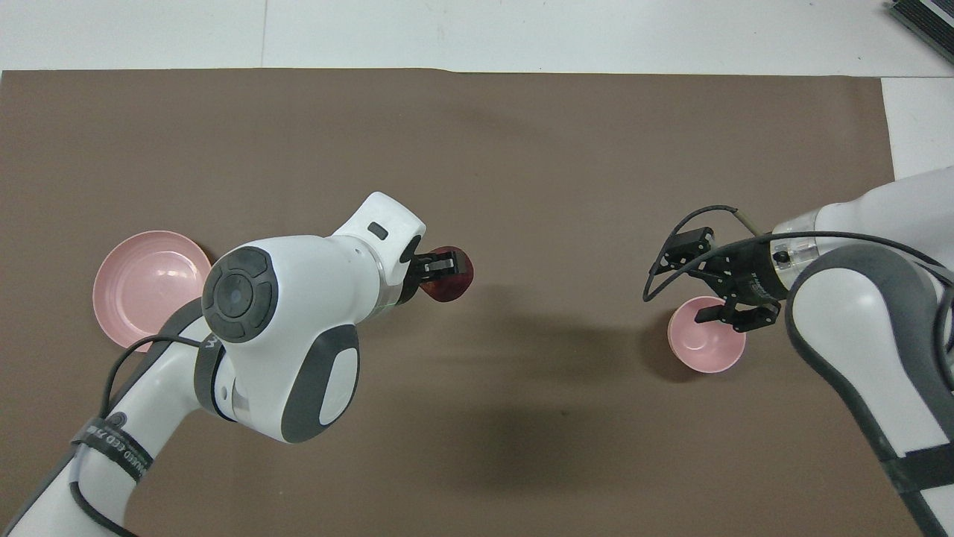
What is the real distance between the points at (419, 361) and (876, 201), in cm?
64.4
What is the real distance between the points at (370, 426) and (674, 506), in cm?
51.3
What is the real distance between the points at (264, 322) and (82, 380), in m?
0.703
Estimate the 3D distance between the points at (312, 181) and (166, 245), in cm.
26.5
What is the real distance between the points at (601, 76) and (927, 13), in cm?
58.6
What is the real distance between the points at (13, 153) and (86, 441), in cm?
79.6
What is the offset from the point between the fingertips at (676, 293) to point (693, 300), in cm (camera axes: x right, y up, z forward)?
9.3, -2.0, 16.4
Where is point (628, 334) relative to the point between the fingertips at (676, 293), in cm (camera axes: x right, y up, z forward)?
-1.1, -7.8, 17.9
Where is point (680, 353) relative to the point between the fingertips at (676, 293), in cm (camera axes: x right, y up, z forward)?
7.0, -10.9, 16.4
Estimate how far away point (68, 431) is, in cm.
82.4
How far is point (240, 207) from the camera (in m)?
0.887
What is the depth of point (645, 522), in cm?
82.5
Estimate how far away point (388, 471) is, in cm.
82.8
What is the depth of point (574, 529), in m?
0.824
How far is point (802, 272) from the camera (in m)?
0.409
